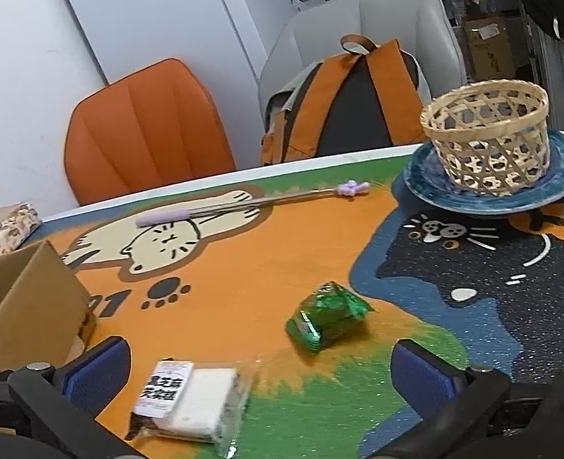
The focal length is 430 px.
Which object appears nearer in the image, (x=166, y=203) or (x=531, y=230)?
(x=531, y=230)

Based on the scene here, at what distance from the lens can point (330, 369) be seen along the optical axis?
10.60 inches

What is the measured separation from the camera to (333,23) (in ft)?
2.842

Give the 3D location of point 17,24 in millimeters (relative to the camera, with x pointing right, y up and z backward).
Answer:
(-756, 603, -984)

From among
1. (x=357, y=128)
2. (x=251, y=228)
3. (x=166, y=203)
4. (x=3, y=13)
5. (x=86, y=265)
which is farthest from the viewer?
(x=3, y=13)

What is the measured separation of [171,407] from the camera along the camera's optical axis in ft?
0.795

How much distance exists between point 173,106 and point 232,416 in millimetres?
1025

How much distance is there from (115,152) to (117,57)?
31.1cm

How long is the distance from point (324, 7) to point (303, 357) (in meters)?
0.835

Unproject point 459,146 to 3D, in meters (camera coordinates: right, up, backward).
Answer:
(0.137, 0.064, -0.312)

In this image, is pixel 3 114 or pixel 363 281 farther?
pixel 3 114

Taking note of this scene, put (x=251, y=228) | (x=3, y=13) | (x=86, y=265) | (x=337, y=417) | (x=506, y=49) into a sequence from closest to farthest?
(x=337, y=417) → (x=251, y=228) → (x=86, y=265) → (x=3, y=13) → (x=506, y=49)

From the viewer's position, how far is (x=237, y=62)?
3.705ft

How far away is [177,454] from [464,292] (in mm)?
220

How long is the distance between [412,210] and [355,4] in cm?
66.2

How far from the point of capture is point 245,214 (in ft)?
1.610

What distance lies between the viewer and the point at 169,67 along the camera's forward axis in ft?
3.686

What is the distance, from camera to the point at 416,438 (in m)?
0.064

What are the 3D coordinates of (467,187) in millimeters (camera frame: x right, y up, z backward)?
(155, 35, -339)

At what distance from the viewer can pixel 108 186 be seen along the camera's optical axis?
3.857 feet

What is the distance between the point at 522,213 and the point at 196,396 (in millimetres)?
287

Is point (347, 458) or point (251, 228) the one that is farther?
point (251, 228)

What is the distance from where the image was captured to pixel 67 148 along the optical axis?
113.6cm
